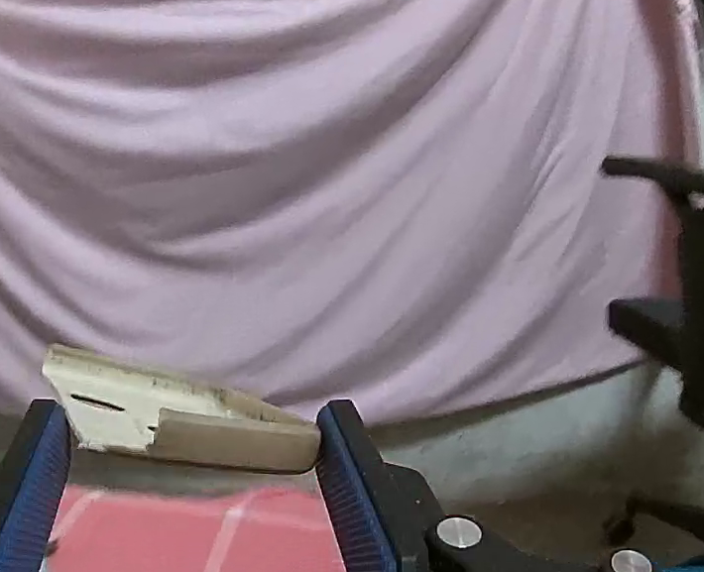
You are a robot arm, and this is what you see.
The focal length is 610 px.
> Find the depth of point 509,244. Reply in plain English.
I'd say 1073 millimetres.
> How far does point 215,0 lie from the point of view of this shot? Reply in plain English.
It's about 975 millimetres away.
> Is point 63,241 more in the foreground than point 673,517? (yes/no)
No.
> depth check: point 227,282 beyond point 270,507? (yes/no)
Yes.
> please estimate depth for point 443,409
Reply in plain English.
Maybe 1127 millimetres.
